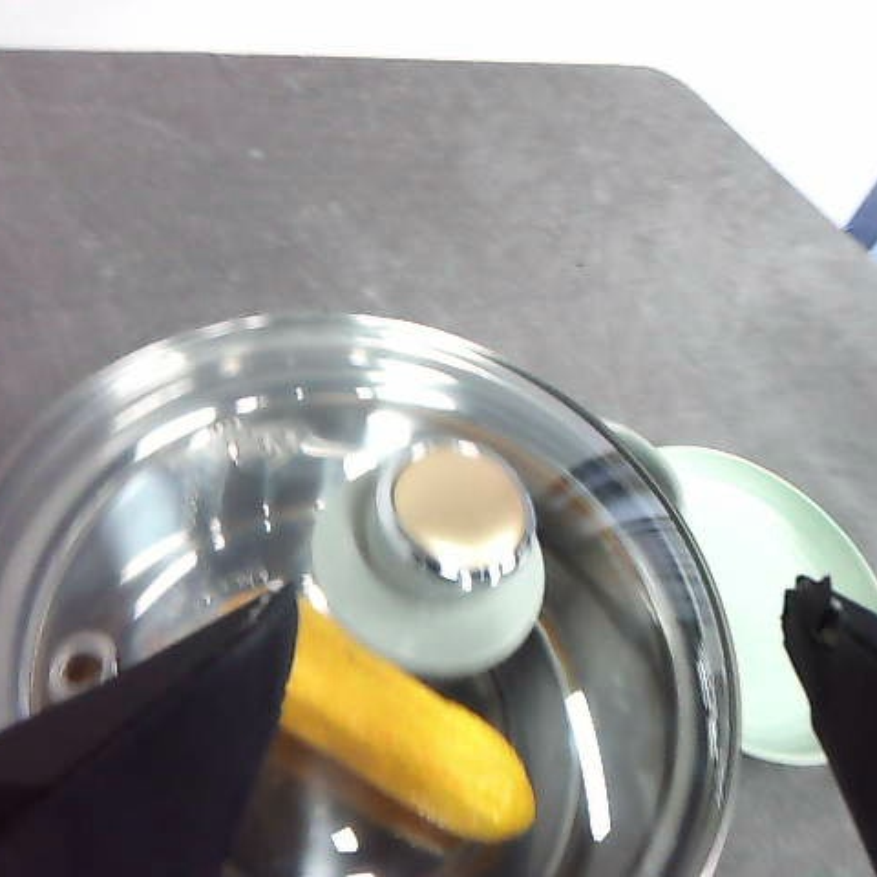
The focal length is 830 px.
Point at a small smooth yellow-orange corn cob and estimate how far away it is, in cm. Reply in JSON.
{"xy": [404, 729], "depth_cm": 26.2}
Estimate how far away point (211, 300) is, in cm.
50.8
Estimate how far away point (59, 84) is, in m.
0.588
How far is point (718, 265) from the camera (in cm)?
75.2
